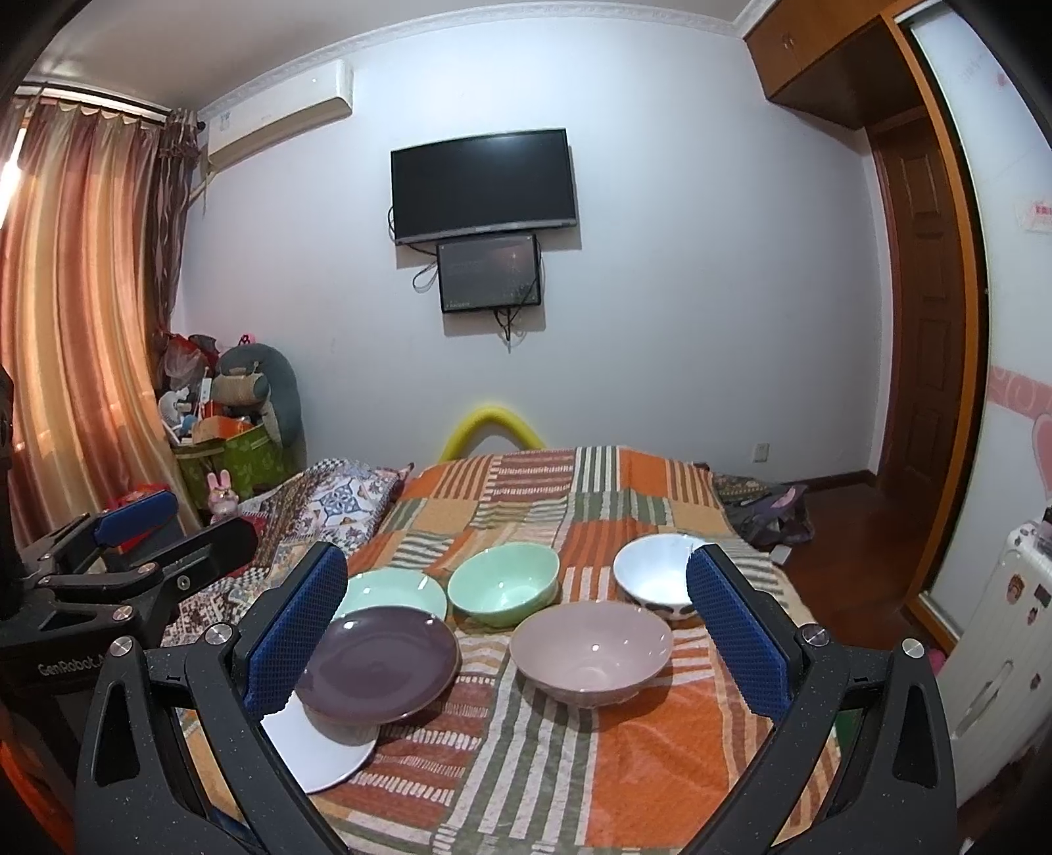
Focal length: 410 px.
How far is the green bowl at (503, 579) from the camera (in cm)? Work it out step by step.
Physical size ≈ 13.9 cm
Edges: (450, 602), (558, 571)
Size in the image = √((558 − 450)² + (602 − 571)²) = 112 px
Depth = focal length × physical size ÷ size in the image = 410 × 13.9 ÷ 112 = 50.9 cm
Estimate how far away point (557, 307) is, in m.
1.571
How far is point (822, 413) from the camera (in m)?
1.631
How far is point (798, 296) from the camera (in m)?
1.472
